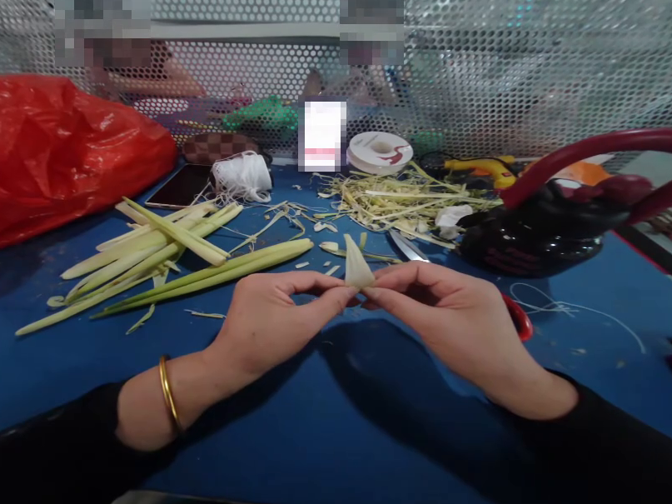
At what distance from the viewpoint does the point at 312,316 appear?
180mm

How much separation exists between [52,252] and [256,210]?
0.930 ft

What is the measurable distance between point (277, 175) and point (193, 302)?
0.343 metres

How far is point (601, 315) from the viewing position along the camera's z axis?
0.346 meters

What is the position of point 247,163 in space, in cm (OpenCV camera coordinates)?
(-13.7, -18.2, 37.2)

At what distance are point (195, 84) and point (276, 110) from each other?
1.909 feet

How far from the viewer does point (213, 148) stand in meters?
0.437

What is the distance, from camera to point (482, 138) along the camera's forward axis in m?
0.497

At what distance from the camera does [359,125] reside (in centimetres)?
49.3

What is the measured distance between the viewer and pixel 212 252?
0.922 ft

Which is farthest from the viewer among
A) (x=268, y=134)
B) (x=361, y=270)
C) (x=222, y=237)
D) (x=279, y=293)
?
(x=268, y=134)

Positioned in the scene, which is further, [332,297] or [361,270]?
[361,270]

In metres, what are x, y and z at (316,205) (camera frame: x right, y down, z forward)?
(-0.034, -0.103, 0.424)

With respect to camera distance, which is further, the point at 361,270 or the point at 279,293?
the point at 361,270

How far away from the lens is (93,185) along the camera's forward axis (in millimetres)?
280

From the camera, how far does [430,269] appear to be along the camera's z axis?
20.7cm

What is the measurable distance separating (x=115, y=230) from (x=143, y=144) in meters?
0.181

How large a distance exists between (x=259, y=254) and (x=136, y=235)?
0.166m

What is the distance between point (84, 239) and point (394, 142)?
1.791 ft

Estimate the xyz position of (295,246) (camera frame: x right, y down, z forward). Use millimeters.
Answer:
(-53, -9, 323)

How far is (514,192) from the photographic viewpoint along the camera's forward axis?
0.955 feet

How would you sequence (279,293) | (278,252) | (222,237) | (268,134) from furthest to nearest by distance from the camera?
1. (268,134)
2. (222,237)
3. (278,252)
4. (279,293)
